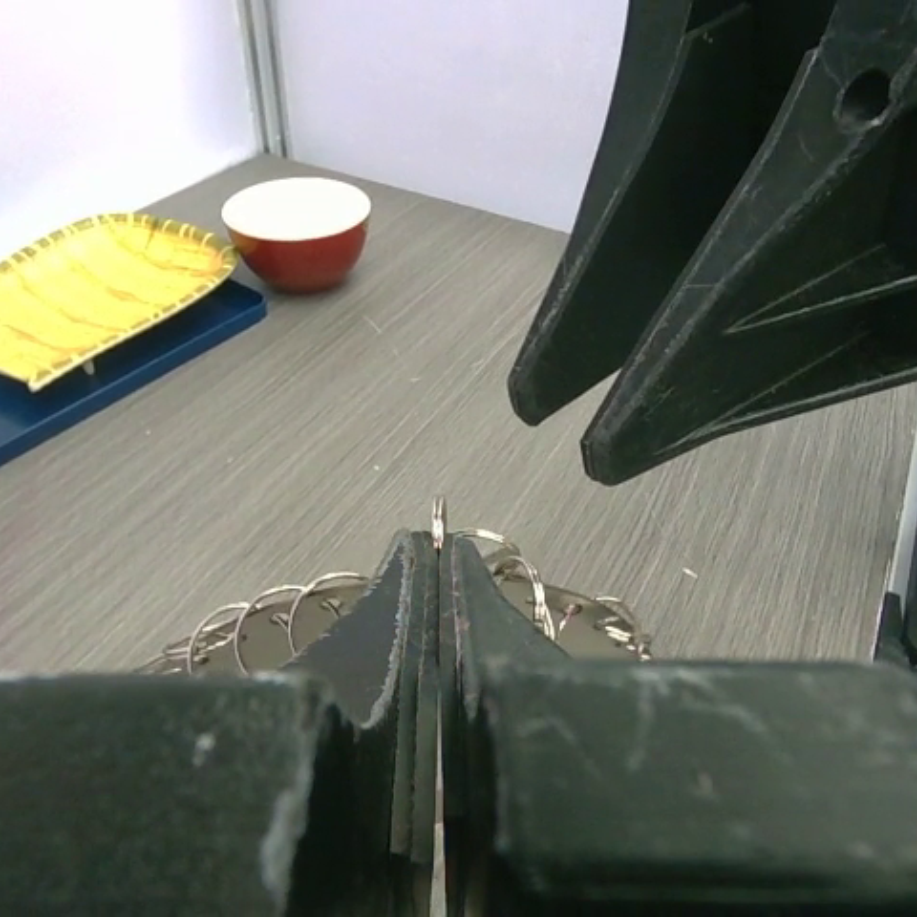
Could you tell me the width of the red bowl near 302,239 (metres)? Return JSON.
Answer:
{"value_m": 0.102}
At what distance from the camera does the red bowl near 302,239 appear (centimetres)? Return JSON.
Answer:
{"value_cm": 55.4}
